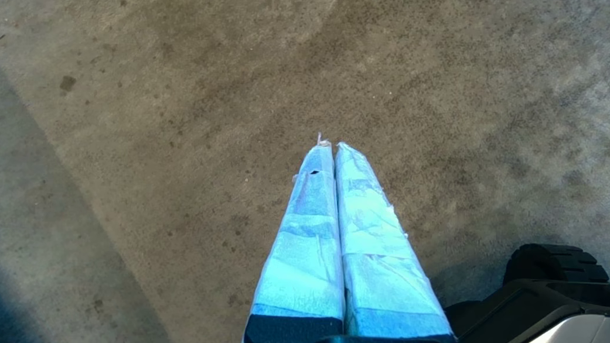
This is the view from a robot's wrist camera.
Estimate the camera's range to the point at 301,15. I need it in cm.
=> 52.9
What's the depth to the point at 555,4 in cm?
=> 53.3
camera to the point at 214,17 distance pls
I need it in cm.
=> 52.7
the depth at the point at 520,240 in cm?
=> 56.4
